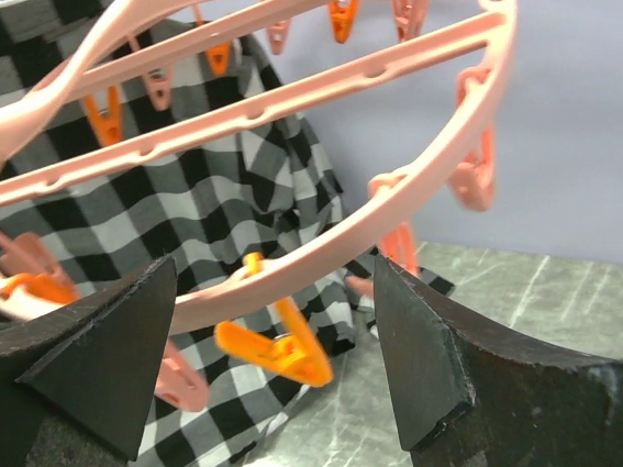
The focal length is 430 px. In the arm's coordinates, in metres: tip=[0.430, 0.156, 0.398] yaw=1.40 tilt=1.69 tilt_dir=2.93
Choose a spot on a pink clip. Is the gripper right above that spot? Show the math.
Pink clip: pixel (180, 387)
Spot straight below the gripper: (271, 268)
Offset right in the image: about -0.067 m
Offset up in the image: about -0.007 m
Image right, in the arm's axes = (cos(yaw), sin(yaw)) = (cos(1.40), sin(1.40)) = (0.170, 0.985)
Image up, in the arm's axes = (-sin(yaw), cos(yaw)) = (-0.985, 0.170)
Move = offset right * image right + offset up * image up = -0.067 * (0.170, 0.985) + (-0.007) * (-0.985, 0.170) = (-0.004, -0.067) m
New position = tip + move = (0.430, 0.156) + (-0.004, -0.067) = (0.426, 0.089) m
Distance to move = sqrt((-0.004)^2 + (-0.067)^2) = 0.067 m
Lined up (within 0.02 m)? 0.067 >= 0.02, so no
